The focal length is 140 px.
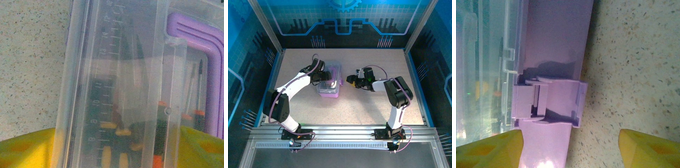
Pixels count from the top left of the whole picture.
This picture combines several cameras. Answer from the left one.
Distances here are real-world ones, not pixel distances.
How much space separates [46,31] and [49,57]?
3.7 cm

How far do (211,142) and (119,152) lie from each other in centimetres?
4.7

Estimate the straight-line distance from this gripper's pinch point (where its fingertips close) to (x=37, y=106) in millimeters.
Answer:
136

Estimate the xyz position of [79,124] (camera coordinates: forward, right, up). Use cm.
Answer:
(6.2, -1.5, -1.9)

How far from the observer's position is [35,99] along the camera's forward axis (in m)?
0.18

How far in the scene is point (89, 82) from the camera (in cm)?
6.7

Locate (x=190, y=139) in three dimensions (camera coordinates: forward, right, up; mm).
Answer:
(70, 41, -29)

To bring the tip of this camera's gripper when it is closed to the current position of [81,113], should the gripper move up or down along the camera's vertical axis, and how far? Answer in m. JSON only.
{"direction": "up", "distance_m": 0.020}

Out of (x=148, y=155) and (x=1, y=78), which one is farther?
(x=1, y=78)

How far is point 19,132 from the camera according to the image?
0.583 ft

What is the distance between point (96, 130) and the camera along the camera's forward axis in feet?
0.21

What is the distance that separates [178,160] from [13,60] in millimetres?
211

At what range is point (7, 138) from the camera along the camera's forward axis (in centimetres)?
17.5

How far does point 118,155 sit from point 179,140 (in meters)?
0.04

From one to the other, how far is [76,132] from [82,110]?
1.0cm

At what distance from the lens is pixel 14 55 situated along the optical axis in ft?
0.59

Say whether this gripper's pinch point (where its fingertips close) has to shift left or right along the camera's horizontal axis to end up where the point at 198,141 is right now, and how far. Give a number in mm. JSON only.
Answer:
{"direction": "right", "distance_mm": 43}

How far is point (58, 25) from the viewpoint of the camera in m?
0.19

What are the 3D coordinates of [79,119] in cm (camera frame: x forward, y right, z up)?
(6.3, -1.5, -1.7)

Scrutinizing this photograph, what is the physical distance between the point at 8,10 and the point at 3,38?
0.126ft

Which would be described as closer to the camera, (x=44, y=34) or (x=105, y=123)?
(x=105, y=123)

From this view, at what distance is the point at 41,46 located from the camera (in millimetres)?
186

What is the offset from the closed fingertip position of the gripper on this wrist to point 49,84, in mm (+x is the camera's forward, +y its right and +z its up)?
(94, -87, 33)

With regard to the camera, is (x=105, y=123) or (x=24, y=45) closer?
(x=105, y=123)

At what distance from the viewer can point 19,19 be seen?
0.18 meters
